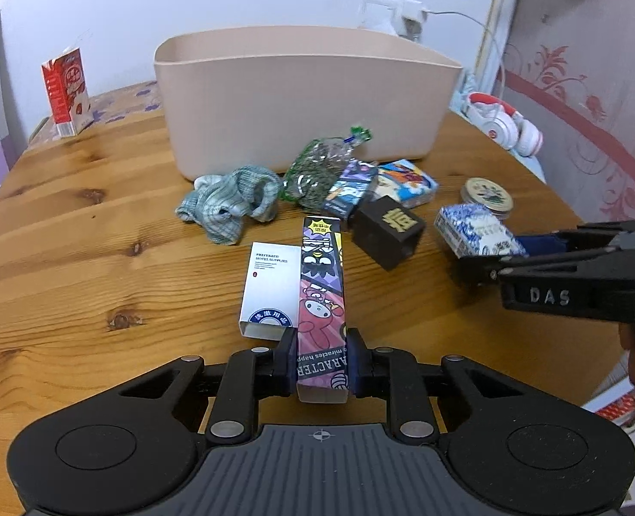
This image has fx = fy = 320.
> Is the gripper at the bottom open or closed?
Closed around a long box
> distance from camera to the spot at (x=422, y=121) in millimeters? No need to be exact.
282
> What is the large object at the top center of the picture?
It is a beige plastic bin.
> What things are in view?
A wooden table holds a beige bin, several small boxes, a checked cloth, a crinkly green-topped bag and a round tin, with headphones behind and black grippers in front.
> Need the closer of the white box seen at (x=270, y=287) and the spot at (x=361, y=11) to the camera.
white box seen at (x=270, y=287)
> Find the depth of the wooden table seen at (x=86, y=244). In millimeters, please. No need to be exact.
217
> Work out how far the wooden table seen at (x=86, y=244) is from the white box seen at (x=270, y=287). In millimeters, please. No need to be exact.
174
